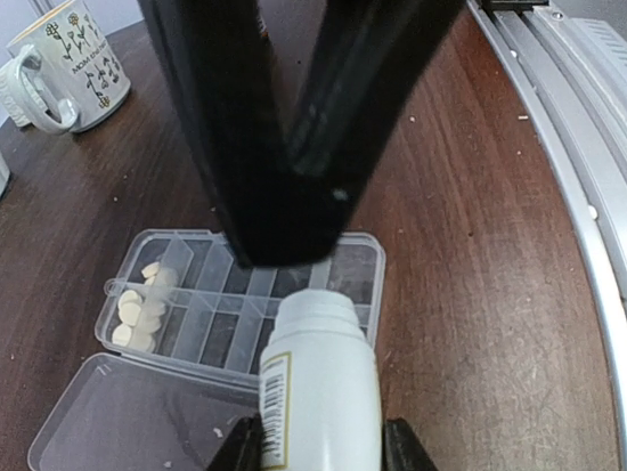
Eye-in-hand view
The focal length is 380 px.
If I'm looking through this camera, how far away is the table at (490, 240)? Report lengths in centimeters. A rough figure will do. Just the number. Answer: 16
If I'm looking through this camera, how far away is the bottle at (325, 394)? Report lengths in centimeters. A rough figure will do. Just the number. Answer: 8
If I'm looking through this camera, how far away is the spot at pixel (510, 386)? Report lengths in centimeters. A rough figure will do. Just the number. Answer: 12
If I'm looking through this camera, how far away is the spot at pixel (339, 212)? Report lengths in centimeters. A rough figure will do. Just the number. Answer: 6
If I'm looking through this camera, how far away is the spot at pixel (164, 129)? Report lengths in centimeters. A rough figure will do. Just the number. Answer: 28
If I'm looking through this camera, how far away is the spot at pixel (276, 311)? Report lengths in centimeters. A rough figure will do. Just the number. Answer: 16
